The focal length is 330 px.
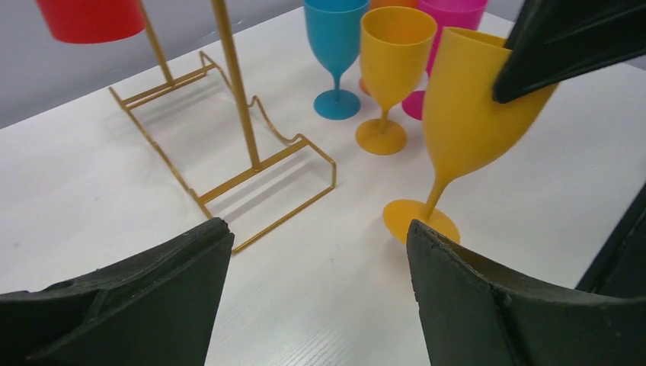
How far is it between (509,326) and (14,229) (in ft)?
1.732

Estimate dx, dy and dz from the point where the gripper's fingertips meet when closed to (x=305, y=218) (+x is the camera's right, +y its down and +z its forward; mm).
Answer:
(-21, 22, 250)

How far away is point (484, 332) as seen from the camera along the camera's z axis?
0.073 m

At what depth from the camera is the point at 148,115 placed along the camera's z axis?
517mm

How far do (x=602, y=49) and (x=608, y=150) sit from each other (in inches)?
15.04

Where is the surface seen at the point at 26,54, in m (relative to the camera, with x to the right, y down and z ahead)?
(-0.462, -0.202, 0.502)

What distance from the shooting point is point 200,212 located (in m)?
0.406

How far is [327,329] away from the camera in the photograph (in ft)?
1.056

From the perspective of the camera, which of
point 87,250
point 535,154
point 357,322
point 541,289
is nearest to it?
point 541,289

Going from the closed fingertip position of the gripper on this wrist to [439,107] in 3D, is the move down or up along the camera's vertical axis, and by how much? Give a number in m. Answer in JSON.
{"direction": "up", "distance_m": 0.072}

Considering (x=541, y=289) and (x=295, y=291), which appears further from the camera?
(x=295, y=291)

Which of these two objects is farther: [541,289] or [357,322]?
[357,322]

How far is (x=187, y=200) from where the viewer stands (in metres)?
0.416

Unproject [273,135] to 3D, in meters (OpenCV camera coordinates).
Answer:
(-0.079, -0.075, 0.487)

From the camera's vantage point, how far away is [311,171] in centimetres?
44.5

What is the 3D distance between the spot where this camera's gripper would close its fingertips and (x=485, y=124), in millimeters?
138

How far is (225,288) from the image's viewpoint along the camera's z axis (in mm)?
347

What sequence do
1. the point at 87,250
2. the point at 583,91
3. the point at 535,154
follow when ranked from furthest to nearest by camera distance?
the point at 583,91
the point at 535,154
the point at 87,250

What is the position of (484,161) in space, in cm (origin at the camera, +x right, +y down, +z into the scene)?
(11.3, -1.8, 23.6)

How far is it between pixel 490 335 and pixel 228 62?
27.5 centimetres

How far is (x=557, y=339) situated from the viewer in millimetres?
51

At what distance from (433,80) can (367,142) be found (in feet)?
0.789

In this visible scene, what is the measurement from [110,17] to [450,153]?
0.317 meters

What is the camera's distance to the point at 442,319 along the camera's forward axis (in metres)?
0.099

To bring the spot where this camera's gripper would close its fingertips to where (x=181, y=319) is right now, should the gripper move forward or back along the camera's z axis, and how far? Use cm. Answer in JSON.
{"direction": "back", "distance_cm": 4.8}

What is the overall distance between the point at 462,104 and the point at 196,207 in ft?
1.074
